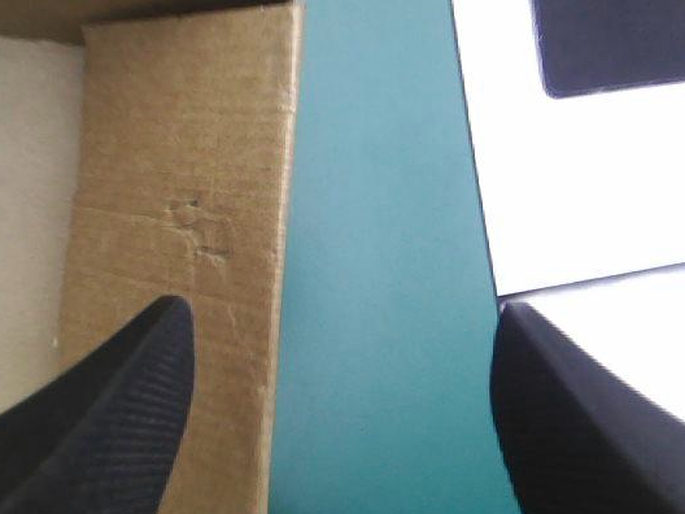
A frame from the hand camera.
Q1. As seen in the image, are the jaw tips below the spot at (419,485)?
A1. no

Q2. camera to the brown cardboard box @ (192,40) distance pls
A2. 21.1 cm

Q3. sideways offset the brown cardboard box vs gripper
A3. left: 4.9 cm

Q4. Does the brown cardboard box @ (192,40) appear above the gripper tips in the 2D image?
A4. yes

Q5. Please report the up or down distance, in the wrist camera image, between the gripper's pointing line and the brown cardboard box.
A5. up: 4.0 cm

